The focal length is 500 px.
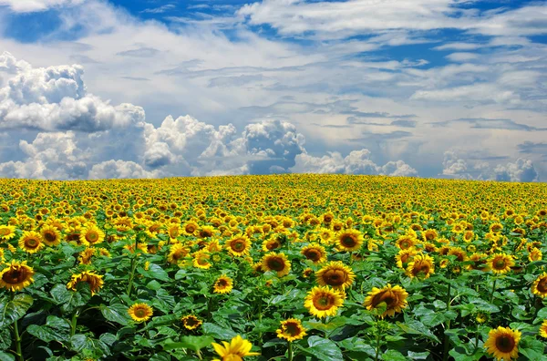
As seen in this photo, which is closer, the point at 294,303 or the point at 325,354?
the point at 325,354

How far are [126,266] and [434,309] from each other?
11.0 ft

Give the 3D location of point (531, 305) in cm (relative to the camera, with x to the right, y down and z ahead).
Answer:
(303, 147, 591)

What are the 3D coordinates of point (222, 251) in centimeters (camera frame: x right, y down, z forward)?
(-66, 92, 657)

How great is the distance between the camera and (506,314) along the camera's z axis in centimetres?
579

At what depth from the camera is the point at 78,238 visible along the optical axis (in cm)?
661

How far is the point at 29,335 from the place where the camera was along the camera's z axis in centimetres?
492

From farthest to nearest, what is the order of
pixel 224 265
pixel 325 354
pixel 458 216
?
pixel 458 216 → pixel 224 265 → pixel 325 354

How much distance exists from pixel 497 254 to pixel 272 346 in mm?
3115

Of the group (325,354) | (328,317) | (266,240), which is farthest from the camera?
(266,240)

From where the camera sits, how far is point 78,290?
465 cm

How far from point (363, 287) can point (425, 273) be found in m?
0.71

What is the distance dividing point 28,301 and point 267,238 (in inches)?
145

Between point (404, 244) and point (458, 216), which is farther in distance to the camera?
point (458, 216)

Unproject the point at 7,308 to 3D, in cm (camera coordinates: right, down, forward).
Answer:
(-232, 112, 441)

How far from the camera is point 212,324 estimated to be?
13.4 feet

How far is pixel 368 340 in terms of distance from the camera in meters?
4.46

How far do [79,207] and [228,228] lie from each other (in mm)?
9879

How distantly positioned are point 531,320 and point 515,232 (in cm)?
571

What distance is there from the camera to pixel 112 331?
205 inches

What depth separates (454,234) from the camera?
9.88 meters

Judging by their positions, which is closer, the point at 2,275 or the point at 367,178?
the point at 2,275

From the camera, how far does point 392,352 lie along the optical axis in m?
4.08
